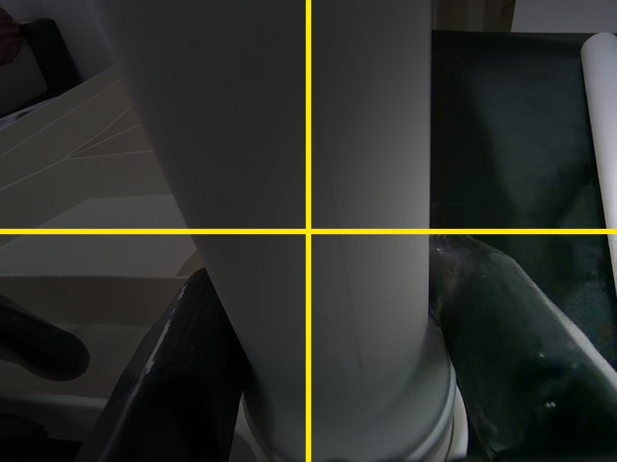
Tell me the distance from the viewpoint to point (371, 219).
5.4 centimeters

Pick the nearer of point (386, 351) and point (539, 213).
point (386, 351)

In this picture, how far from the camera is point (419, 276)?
6.2 centimeters

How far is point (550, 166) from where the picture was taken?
28.5 centimeters

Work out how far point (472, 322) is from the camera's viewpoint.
6.4 centimeters

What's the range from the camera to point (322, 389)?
6.5 centimeters

